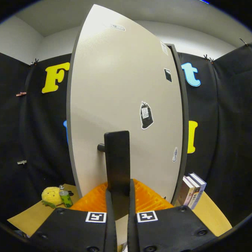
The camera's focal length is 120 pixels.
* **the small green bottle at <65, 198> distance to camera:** 50.7 cm
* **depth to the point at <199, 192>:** 42.0 cm
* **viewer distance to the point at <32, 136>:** 76.9 cm
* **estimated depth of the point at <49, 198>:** 48.4 cm
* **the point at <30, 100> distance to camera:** 76.7 cm
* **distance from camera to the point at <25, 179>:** 65.7 cm
